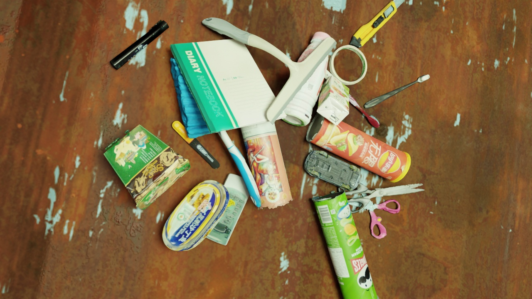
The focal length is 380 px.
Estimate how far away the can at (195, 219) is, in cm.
70.7
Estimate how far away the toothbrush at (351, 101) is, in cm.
83.3
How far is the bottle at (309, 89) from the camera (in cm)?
78.4
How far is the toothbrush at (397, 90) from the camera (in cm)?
86.4
